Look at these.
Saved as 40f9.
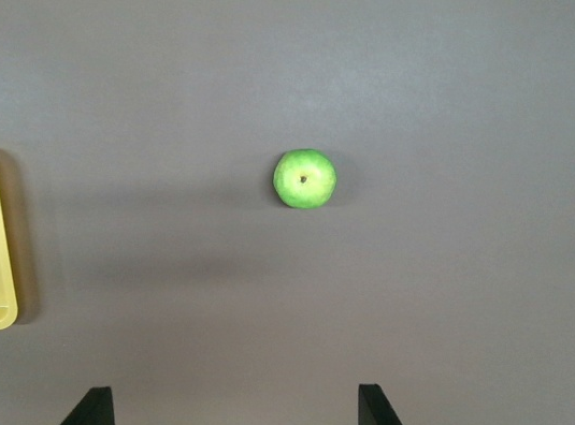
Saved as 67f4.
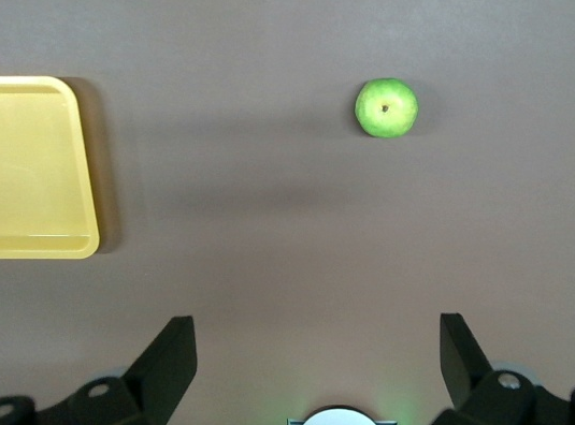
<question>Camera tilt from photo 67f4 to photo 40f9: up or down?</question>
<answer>Up</answer>
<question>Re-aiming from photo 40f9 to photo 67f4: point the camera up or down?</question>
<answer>Down</answer>
